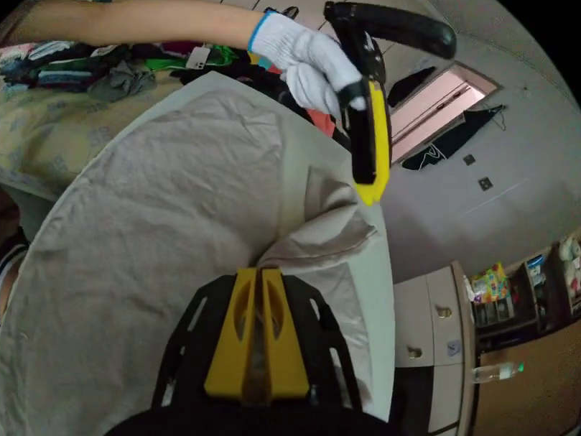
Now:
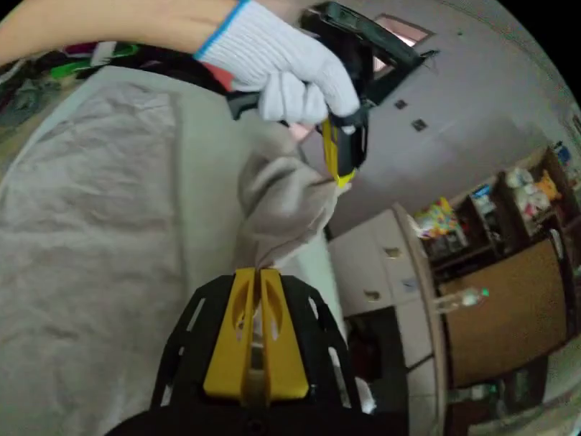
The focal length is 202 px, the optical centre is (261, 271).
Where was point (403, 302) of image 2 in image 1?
[444, 364]
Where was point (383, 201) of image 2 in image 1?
[443, 257]
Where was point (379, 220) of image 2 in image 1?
[436, 275]
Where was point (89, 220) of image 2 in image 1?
[197, 210]
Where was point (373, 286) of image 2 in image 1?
[418, 342]
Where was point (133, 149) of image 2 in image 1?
[244, 158]
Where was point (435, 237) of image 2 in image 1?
[486, 303]
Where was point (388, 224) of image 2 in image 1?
[445, 282]
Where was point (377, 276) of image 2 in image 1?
[423, 333]
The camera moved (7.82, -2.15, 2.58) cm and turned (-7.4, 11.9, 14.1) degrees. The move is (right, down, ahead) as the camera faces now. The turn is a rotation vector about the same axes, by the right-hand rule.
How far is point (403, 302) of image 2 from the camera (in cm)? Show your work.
In image 1: (444, 364)
Lens distortion: too large to triangulate
Depth: about 93.3 cm
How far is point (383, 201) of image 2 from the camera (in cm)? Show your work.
In image 1: (443, 257)
Lens distortion: too large to triangulate
Depth: about 159.5 cm
